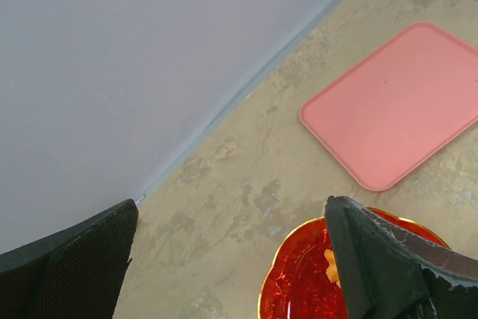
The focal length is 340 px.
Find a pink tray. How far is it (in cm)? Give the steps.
Pixel: (419, 91)
Edge pixels: (334, 155), (474, 48)
Size in pixels = √((474 − 334)² + (155 − 48)²) = 176 px
True size ≈ 30.7 cm
Distance from the camera = focal length × true size ÷ size in pixels = 340 × 30.7 ÷ 176 = 59.3 cm
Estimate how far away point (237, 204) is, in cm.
59.1
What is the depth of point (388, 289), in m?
0.089
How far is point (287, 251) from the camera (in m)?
0.282
